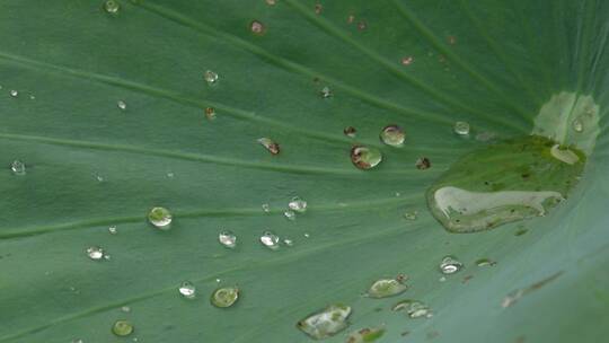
Please estimate the real-world length of the large water droplet at pixel <503, 184>, taking its longest visible dimension.
In the real world, the longest dimension of the large water droplet at pixel <503, 184> is about 5.2 cm.
